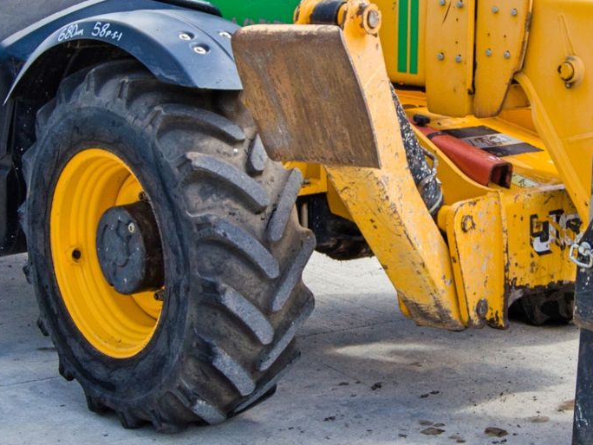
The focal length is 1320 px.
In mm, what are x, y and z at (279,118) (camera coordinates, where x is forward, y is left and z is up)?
(3798, 48, 300)

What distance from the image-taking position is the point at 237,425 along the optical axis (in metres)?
4.40

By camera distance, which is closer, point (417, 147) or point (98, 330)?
point (417, 147)

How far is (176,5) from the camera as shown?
4612 mm

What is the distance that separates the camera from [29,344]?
5507 mm

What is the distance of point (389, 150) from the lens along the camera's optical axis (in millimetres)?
3679

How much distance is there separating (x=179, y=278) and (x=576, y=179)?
1296 millimetres

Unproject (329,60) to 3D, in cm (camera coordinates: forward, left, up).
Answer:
(356, -9, 44)

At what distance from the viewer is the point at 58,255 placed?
15.0 feet

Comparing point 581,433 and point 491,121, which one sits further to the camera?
point 491,121

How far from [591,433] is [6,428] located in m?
1.96

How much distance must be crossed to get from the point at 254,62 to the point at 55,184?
109cm

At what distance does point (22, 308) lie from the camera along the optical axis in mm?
6115

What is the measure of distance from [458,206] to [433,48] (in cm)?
74

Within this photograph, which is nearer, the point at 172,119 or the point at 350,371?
the point at 172,119

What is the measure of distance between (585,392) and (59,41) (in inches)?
82.7

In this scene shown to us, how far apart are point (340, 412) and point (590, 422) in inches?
44.7

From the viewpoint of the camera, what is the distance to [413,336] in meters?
5.39

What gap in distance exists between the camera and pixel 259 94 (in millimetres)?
3802

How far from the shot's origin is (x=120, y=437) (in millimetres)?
4340

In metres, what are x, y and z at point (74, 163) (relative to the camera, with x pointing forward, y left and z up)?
(4.48, 0.74, 0.20)
